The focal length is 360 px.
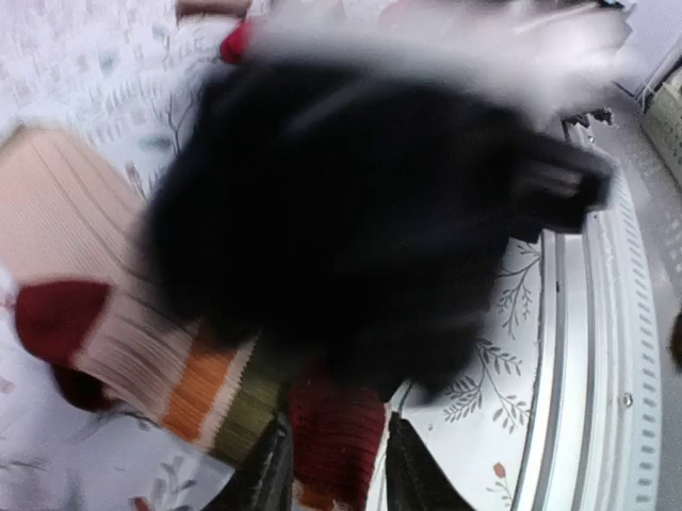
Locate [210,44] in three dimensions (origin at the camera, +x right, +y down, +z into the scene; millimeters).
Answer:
(-107, -173, 258)

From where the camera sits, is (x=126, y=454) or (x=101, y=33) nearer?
(x=126, y=454)

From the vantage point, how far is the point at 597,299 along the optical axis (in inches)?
8.08

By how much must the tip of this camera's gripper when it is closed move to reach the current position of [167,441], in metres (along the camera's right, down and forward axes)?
(-0.067, 0.023, 0.026)

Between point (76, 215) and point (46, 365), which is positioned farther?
point (76, 215)

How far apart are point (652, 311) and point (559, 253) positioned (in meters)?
0.110

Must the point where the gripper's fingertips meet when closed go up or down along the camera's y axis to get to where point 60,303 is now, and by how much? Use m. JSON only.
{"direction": "up", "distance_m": 0.029}

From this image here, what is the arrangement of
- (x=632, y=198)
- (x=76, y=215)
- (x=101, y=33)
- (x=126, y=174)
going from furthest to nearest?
1. (x=632, y=198)
2. (x=101, y=33)
3. (x=126, y=174)
4. (x=76, y=215)

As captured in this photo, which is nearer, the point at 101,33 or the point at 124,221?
the point at 124,221

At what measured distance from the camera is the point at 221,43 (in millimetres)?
258

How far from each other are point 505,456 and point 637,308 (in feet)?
0.563

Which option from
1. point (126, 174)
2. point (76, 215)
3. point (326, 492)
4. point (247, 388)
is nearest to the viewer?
point (326, 492)

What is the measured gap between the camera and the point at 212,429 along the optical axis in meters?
0.119

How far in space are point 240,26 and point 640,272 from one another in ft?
1.353

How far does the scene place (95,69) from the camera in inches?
8.63

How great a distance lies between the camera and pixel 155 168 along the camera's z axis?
18.4 centimetres

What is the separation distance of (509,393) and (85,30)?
0.447m

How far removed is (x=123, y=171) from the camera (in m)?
0.178

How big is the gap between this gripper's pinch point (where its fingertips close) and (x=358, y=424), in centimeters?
2.6

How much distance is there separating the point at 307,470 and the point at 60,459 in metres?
0.104

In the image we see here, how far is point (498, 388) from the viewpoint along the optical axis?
0.526ft

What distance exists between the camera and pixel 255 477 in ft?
0.209

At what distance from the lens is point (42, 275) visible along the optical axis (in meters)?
0.136

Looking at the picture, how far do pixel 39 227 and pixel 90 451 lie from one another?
0.384 feet

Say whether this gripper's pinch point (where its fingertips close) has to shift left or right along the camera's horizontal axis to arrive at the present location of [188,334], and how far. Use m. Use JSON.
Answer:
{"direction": "left", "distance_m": 0.060}

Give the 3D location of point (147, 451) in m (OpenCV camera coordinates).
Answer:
(-0.075, 0.080, 0.115)

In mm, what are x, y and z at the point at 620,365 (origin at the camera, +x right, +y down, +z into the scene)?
(186, 76, 181)
